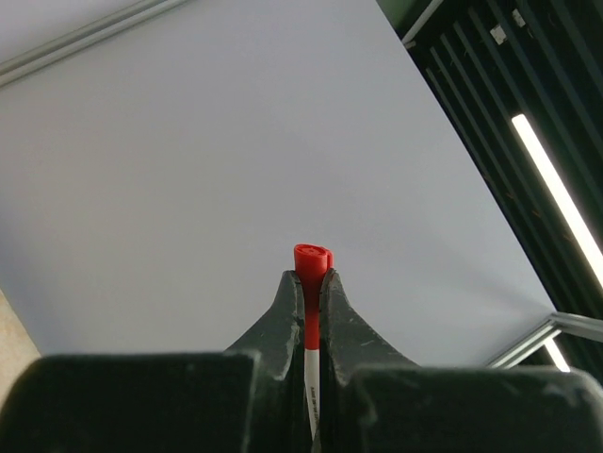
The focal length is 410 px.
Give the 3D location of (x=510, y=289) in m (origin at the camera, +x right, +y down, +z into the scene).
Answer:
(0.479, 0.144, 0.915)

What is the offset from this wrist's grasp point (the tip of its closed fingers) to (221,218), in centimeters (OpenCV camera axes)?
(-16.6, -3.5, 68.7)

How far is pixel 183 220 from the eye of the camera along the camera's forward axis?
82.6 cm

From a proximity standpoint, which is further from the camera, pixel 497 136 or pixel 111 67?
pixel 497 136

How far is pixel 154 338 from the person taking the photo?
0.800m

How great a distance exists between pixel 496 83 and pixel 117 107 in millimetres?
2322

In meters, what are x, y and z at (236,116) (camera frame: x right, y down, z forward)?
(-0.136, -0.229, 0.853)

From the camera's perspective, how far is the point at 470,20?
93.59 inches

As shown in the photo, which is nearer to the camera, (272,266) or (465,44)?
(272,266)

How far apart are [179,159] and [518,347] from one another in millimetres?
847

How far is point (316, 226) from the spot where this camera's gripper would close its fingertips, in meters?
0.712

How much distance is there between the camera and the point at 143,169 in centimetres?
82.2

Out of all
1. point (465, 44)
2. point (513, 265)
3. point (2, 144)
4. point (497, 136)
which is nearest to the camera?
point (2, 144)

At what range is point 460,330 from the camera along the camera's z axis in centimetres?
89.3

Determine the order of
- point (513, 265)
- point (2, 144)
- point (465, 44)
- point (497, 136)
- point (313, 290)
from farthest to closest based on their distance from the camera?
1. point (497, 136)
2. point (465, 44)
3. point (513, 265)
4. point (2, 144)
5. point (313, 290)

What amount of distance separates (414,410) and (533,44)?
2636 millimetres

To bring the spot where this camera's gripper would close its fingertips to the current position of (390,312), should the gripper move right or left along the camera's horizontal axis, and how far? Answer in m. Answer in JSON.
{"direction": "right", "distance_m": 0.188}

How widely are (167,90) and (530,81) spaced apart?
214.8cm

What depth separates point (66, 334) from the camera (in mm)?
778

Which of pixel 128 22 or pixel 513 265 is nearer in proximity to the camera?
pixel 128 22

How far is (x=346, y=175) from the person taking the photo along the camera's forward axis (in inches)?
34.45

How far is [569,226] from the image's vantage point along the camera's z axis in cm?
247.2

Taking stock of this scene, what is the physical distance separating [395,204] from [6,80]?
0.811 m

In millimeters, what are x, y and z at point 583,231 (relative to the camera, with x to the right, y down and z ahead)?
(1682, 31, 2353)

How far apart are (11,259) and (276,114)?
0.583m

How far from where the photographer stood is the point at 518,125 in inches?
92.62

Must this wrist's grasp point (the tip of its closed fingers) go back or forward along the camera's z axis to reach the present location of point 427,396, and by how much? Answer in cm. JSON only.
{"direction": "back", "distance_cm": 11.7}
